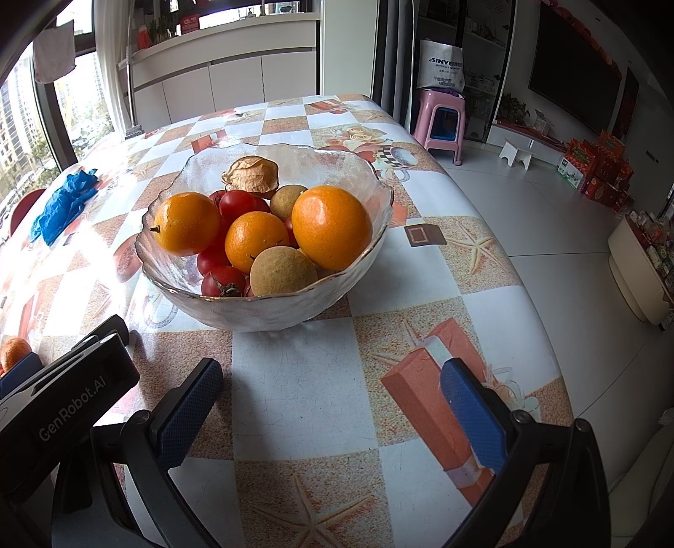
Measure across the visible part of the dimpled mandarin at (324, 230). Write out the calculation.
Physical size: about 3.0 cm
Endpoints: (304, 252), (355, 197)
Size in the image = sqrt((355 - 304)^2 + (252 - 197)^2) = 75 px
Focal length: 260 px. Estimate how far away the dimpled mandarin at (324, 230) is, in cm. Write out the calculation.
Distance from the camera = focal length * physical size / size in the image = 260 * 3.0 / 75 = 10.4 cm
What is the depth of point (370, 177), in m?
0.129
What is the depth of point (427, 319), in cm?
12.7
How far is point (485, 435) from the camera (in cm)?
6.4
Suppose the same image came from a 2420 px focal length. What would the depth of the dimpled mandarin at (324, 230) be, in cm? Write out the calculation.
Distance from the camera = focal length * physical size / size in the image = 2420 * 3.0 / 75 = 96.8 cm
